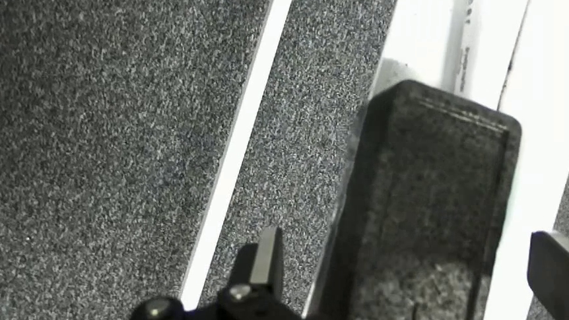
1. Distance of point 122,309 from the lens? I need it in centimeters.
89.3 cm from the camera.
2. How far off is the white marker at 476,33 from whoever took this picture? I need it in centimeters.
The camera is 18.2 cm from the white marker at 476,33.
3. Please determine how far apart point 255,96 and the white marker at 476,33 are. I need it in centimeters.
Roughly 63.4 cm in a straight line.
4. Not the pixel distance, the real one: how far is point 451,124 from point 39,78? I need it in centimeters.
Approximately 86.1 cm.
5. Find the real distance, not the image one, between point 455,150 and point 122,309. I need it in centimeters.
88.4 cm or so.
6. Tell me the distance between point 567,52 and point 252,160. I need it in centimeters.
My estimate is 80.1 cm.
